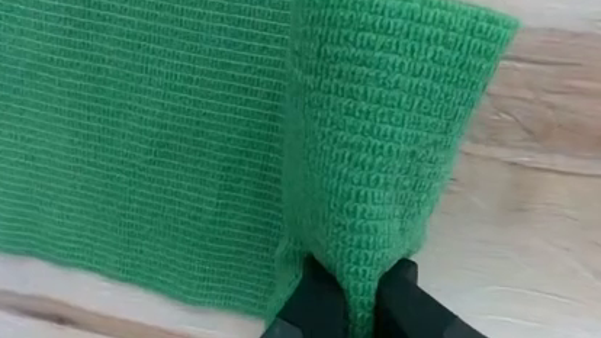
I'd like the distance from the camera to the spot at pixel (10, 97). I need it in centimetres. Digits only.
14.1
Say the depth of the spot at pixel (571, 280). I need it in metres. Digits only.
0.127
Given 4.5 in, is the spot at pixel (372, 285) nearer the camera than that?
Yes.
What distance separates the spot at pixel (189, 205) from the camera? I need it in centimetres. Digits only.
14.1
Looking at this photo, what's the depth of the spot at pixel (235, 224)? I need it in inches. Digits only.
5.5
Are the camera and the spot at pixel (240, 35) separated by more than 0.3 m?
No.
